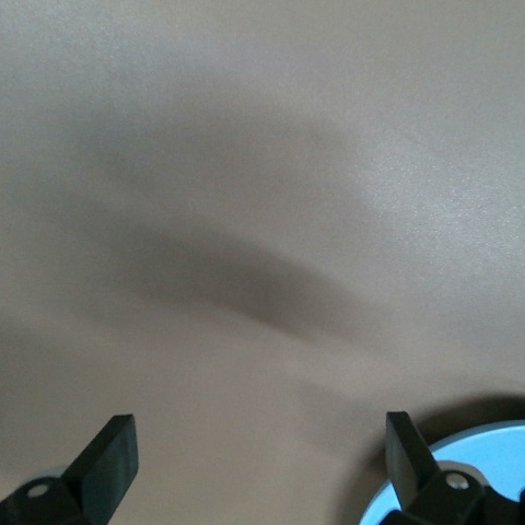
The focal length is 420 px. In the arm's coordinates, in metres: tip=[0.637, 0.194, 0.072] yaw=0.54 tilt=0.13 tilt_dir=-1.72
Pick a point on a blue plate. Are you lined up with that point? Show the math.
Blue plate: at (508, 481)
Spot straight below the gripper: (280, 342)
Error right in the picture ≈ 0.130 m
Error up in the picture ≈ -0.083 m
Picture right, in the arm's axes = (cos(yaw), sin(yaw)) = (cos(0.54), sin(0.54)) = (0.858, 0.514)
Picture up, in the arm's axes = (-sin(yaw), cos(yaw)) = (-0.514, 0.858)
Move = error right × picture right + error up × picture up = 0.130 × (0.858, 0.514) + (-0.083) × (-0.514, 0.858) = (0.154, -0.004) m
New position = tip + move = (0.637, 0.194) + (0.154, -0.004) = (0.791, 0.190) m
Length of the move = √(0.154² + (-0.004)²) = 0.154 m
Lined up (within 0.02 m)? 0.154 ≥ 0.02, so no
